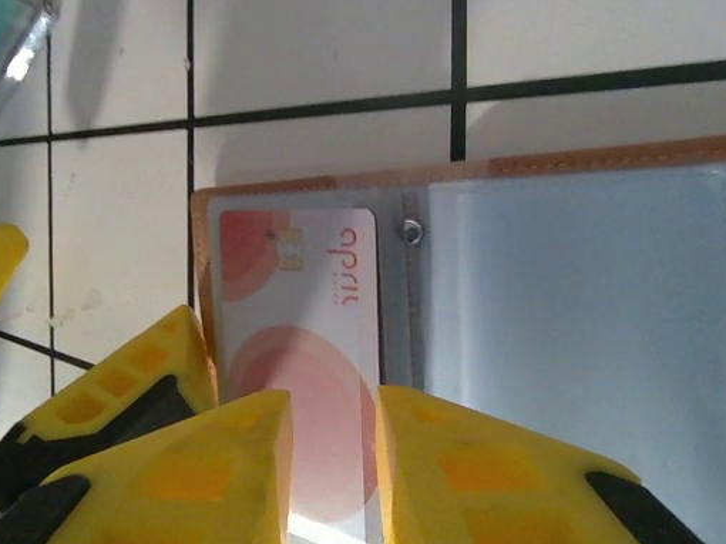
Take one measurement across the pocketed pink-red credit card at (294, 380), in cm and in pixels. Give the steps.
Physical size ~ 8.7 cm
Opposite edges: (291, 208), (298, 515)
Size in pixels = sqrt((298 - 291)**2 + (515 - 208)**2) = 307 px
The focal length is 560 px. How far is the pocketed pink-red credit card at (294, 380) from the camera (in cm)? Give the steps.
Distance from the camera = focal length * physical size / size in pixels = 560 * 8.7 / 307 = 15.9 cm
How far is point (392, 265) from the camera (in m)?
0.139
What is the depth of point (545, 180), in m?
0.122
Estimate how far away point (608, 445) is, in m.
0.114
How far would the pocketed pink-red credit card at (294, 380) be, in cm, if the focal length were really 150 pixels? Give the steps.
Distance from the camera = focal length * physical size / size in pixels = 150 * 8.7 / 307 = 4.3 cm
